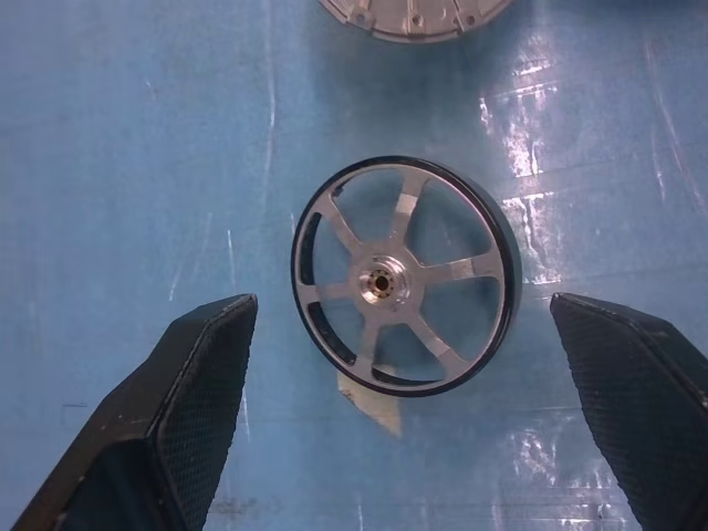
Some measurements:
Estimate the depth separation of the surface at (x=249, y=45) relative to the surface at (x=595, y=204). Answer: 1.5in
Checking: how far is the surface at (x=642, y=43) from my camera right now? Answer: 5.9in
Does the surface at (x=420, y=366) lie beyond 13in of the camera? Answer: No
